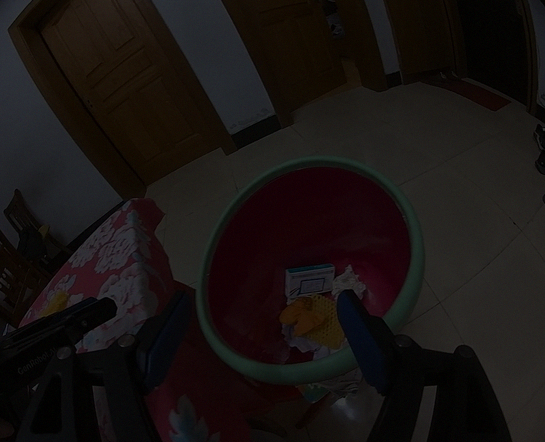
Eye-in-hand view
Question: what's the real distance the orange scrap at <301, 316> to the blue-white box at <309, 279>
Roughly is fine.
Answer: 3 in

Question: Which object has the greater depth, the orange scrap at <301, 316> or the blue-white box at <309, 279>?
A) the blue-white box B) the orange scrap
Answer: A

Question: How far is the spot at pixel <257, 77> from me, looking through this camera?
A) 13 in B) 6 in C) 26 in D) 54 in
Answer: D

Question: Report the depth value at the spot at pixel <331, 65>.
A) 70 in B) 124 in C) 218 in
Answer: A

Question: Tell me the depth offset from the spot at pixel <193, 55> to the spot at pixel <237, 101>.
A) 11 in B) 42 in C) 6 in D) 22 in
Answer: A

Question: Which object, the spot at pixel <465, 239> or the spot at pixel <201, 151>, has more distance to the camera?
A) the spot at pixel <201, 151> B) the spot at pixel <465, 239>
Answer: A

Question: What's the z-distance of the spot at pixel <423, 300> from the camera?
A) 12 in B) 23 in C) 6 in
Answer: B

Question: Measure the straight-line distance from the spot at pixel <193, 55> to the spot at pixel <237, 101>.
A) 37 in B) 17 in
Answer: B

